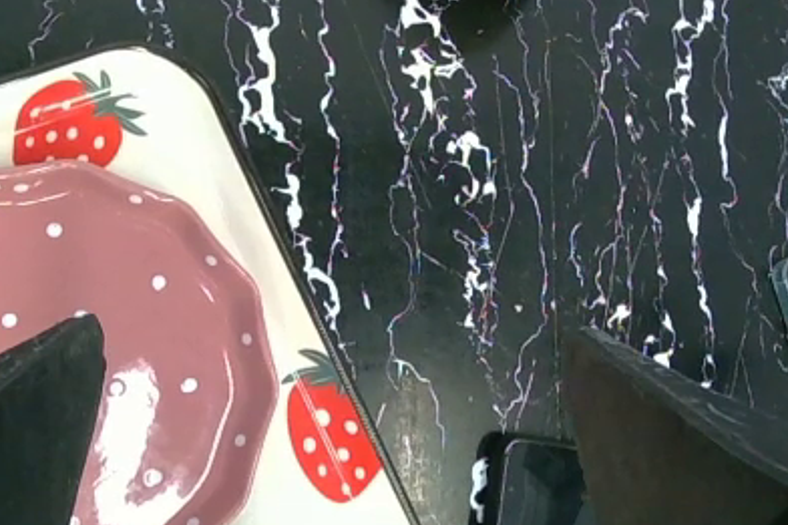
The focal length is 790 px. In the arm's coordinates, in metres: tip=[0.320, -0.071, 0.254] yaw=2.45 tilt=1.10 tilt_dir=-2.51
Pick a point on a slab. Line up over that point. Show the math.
Slab: at (535, 505)
Spot straight below the gripper: (112, 364)
Error right in the image ≈ 0.238 m
Error up in the image ≈ -0.076 m
Image right, in the arm's axes = (cos(yaw), sin(yaw)) = (cos(2.45), sin(2.45)) = (-0.770, 0.638)
Image up, in the arm's axes = (-sin(yaw), cos(yaw)) = (-0.638, -0.770)
Move = error right × image right + error up × image up = 0.238 × (-0.770, 0.638) + (-0.076) × (-0.638, -0.770) = (-0.135, 0.210) m
Target = tip + move = (0.320, -0.071) + (-0.135, 0.210) = (0.185, 0.139) m
Length of the move = √((-0.135)² + 0.210²) = 0.250 m
Lined up before the move (within 0.02 m)? 0.250 ≥ 0.02, so no
